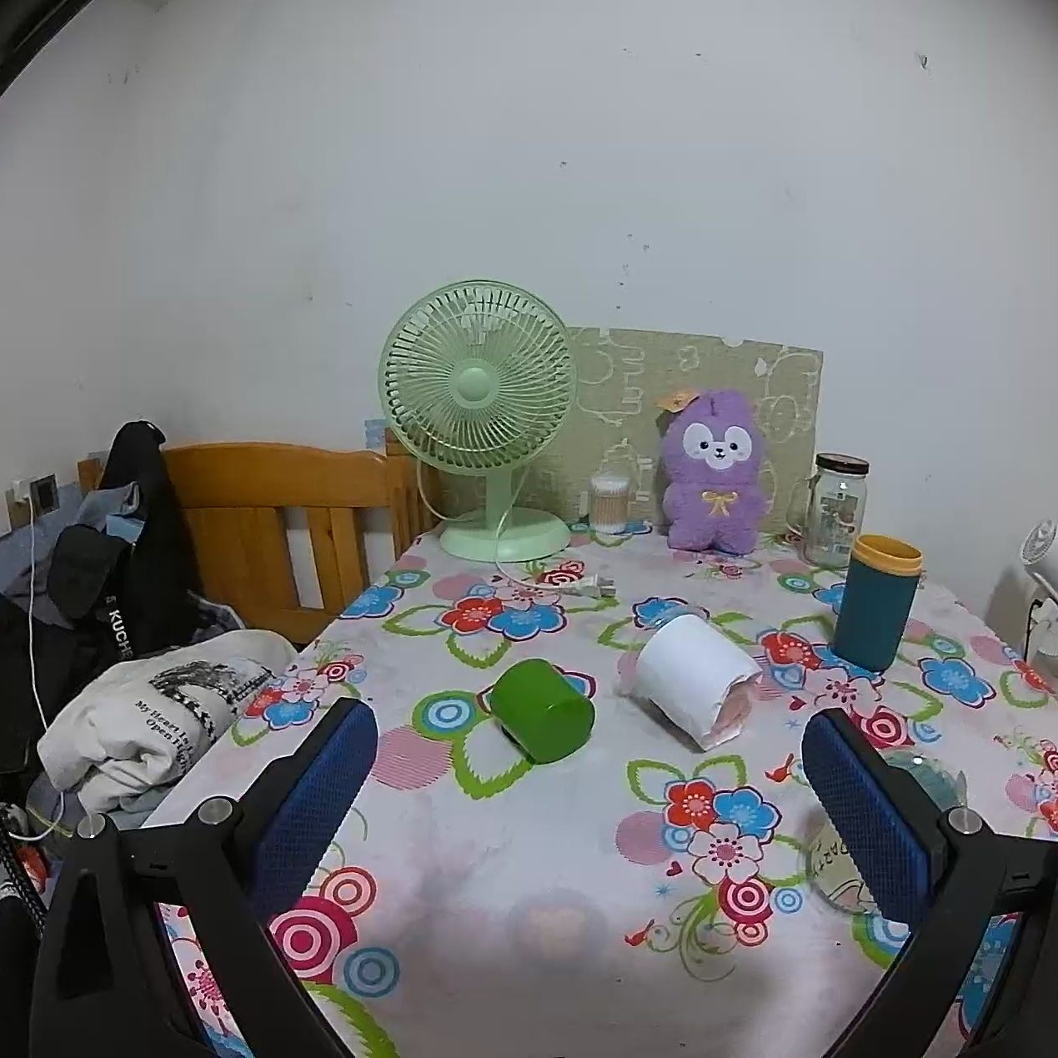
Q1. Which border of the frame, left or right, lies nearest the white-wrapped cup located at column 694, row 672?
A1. right

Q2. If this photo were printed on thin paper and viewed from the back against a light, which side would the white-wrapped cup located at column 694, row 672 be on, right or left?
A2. left

